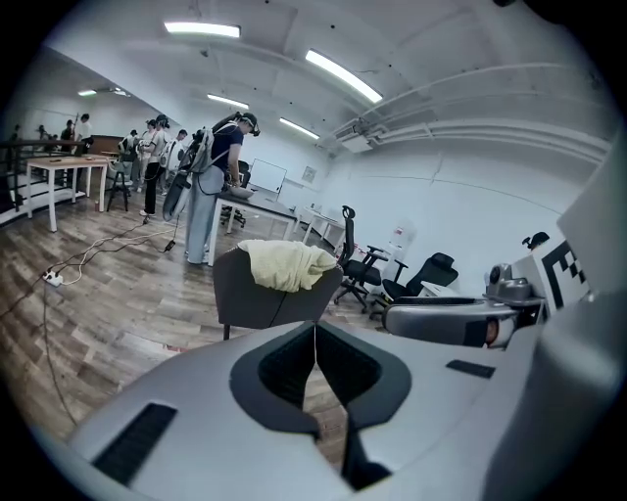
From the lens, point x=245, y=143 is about 3.78 m away.
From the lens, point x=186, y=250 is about 1.26 m away.
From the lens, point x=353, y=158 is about 3.88 m away.
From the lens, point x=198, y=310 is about 0.83 m away.
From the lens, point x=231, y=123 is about 0.94 m away.
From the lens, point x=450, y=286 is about 1.39 m away.
